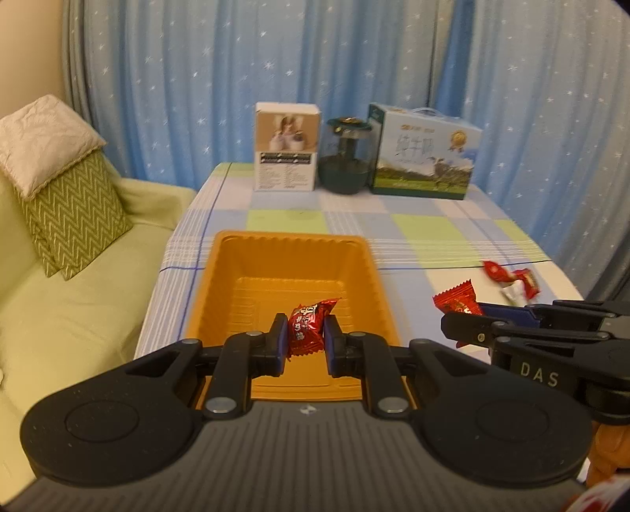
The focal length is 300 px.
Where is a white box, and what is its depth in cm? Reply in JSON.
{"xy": [285, 128], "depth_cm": 57.3}
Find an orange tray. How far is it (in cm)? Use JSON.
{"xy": [256, 276], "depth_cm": 42.2}
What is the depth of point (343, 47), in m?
0.726
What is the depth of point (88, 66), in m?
0.828
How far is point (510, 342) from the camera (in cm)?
10.9
